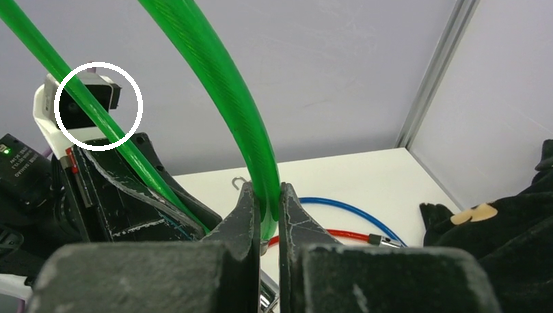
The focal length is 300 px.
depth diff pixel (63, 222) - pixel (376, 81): -45 cm
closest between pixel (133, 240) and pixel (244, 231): Pixel (244, 231)
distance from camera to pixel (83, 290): 3 cm
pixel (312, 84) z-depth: 67 cm
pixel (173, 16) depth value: 7 cm
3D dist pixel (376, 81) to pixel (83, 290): 75 cm
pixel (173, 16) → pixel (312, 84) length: 62 cm
